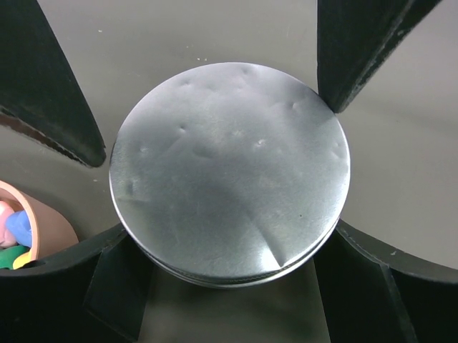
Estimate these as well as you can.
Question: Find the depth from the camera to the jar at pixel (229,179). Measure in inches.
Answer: ~3.5 in

